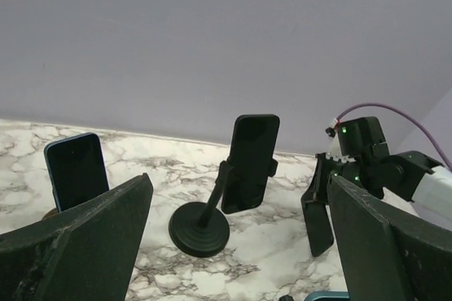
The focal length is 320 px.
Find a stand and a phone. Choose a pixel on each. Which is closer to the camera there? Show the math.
Stand: at (198, 225), depth ≈ 57.3 cm
Phone: at (75, 163), depth ≈ 42.3 cm
Comparison: 42.3 < 57.3
Closer: phone
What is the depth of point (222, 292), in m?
0.514
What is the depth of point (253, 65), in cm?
68.9
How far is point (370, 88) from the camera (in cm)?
82.5
